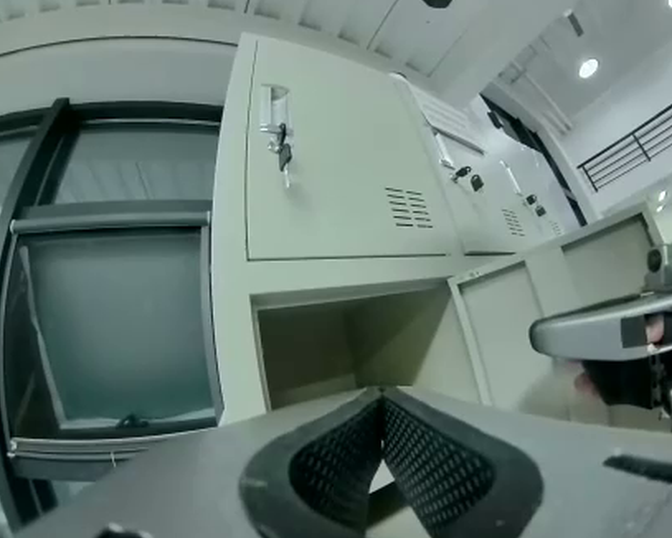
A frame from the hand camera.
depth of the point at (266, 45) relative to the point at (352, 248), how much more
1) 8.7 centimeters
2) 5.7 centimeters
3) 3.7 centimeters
1) 8.7 centimeters

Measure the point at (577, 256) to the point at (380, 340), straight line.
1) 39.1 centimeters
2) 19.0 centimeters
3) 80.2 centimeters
1) 39.1 centimeters

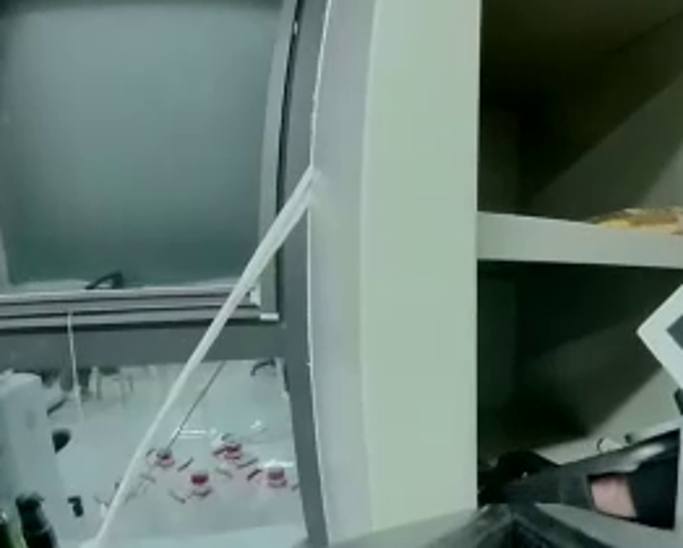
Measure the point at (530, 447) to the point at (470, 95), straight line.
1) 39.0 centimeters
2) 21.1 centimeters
1) 39.0 centimeters

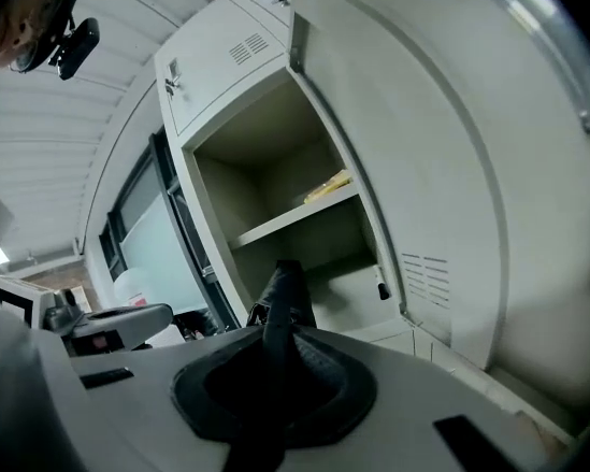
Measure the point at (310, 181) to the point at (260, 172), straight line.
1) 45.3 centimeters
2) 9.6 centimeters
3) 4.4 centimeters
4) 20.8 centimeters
4) 20.8 centimeters

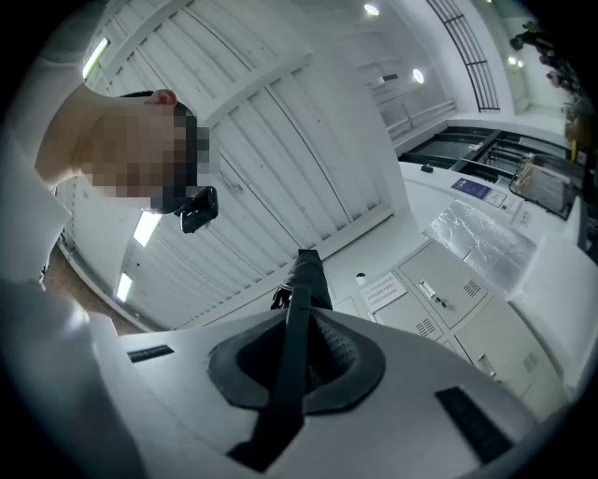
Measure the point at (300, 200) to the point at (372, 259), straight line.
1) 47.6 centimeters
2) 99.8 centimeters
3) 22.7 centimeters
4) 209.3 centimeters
2) 99.8 centimeters

